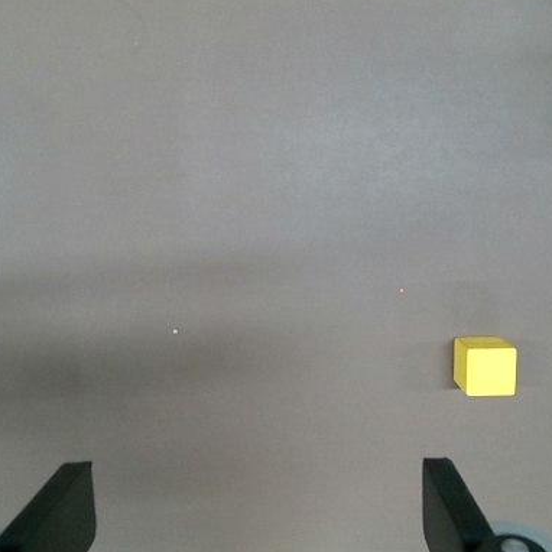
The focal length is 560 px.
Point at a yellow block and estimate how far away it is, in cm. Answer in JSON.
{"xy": [486, 359], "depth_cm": 55.9}
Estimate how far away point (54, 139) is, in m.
0.577
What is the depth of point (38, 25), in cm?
56.1
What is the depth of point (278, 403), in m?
0.615
